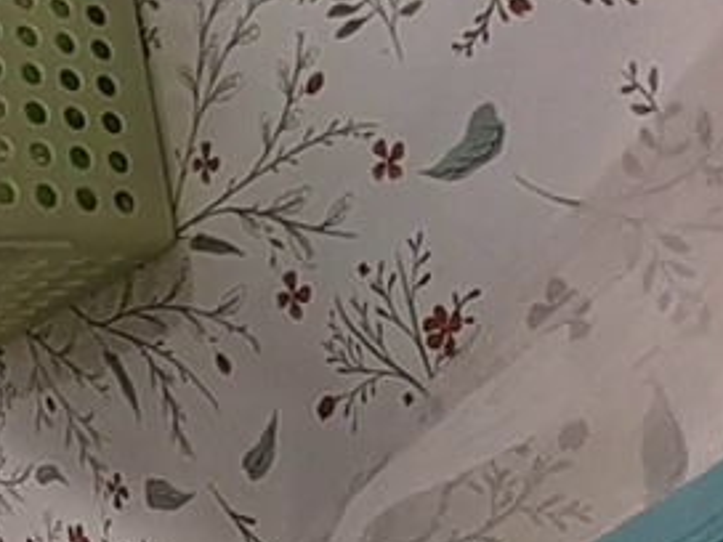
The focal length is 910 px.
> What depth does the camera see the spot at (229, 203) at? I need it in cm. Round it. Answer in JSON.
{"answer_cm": 30}
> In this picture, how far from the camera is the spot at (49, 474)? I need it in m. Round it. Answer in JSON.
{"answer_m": 0.39}
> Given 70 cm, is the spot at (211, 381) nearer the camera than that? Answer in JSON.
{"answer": true}
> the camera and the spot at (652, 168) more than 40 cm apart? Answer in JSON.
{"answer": false}
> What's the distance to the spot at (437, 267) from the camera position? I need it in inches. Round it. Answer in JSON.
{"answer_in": 9}
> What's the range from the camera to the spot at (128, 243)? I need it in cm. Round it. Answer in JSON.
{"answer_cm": 30}
